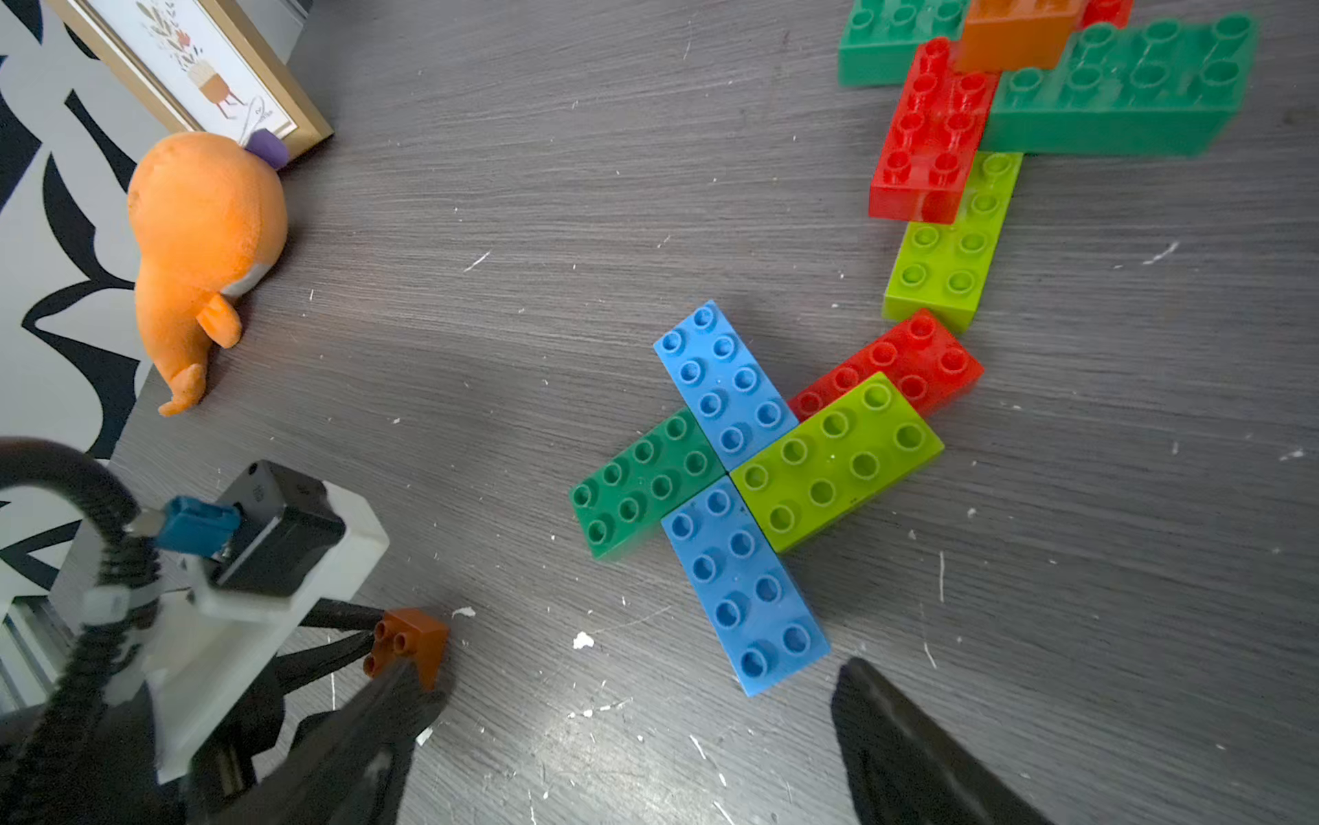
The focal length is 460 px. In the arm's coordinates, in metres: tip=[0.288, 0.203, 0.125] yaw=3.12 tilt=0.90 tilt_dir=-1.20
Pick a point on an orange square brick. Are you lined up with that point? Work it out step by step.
Orange square brick: pixel (1014, 36)
Going straight down, the gripper lands at: (732, 646)
Offset right in the image ~ 0.116 m
Offset up in the image ~ 0.187 m
Image right, in the arm's axes = (cos(yaw), sin(yaw)) = (cos(3.12), sin(3.12)) = (-1.000, 0.022)
Image up, in the arm's axes = (-sin(yaw), cos(yaw)) = (-0.022, -1.000)
Move = offset right * image right + offset up * image up = 0.116 * (-1.000, 0.022) + 0.187 * (-0.022, -1.000) = (-0.120, -0.184) m
New position = tip + move = (0.288, 0.203) + (-0.120, -0.184) = (0.168, 0.019) m
Length of the move = sqrt((-0.120)**2 + (-0.184)**2) = 0.220 m
Lined up (within 0.02 m)? 0.220 >= 0.02, so no
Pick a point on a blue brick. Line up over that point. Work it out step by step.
Blue brick: pixel (762, 620)
Going straight down, the gripper lands at: (732, 646)
Offset right in the image ~ 0.011 m
Offset up in the image ~ 0.008 m
Image right, in the arm's axes = (cos(yaw), sin(yaw)) = (cos(3.12), sin(3.12)) = (-1.000, 0.022)
Image up, in the arm's axes = (-sin(yaw), cos(yaw)) = (-0.022, -1.000)
Move = offset right * image right + offset up * image up = 0.011 * (-1.000, 0.022) + 0.008 * (-0.022, -1.000) = (-0.011, -0.008) m
New position = tip + move = (0.288, 0.203) + (-0.011, -0.008) = (0.277, 0.195) m
Length of the move = sqrt((-0.011)**2 + (-0.008)**2) = 0.014 m
Lined up before moving (within 0.02 m)? 0.014 < 0.02, so yes
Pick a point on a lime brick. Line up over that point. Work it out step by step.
Lime brick: pixel (863, 442)
Going straight down, the gripper lands at: (732, 646)
Offset right in the image ~ 0.050 m
Offset up in the image ~ 0.062 m
Image right, in the arm's axes = (cos(yaw), sin(yaw)) = (cos(3.12), sin(3.12)) = (-1.000, 0.022)
Image up, in the arm's axes = (-sin(yaw), cos(yaw)) = (-0.022, -1.000)
Move = offset right * image right + offset up * image up = 0.050 * (-1.000, 0.022) + 0.062 * (-0.022, -1.000) = (-0.051, -0.061) m
New position = tip + move = (0.288, 0.203) + (-0.051, -0.061) = (0.237, 0.142) m
Length of the move = sqrt((-0.051)**2 + (-0.061)**2) = 0.080 m
Lined up before moving (within 0.02 m)? 0.080 >= 0.02, so no
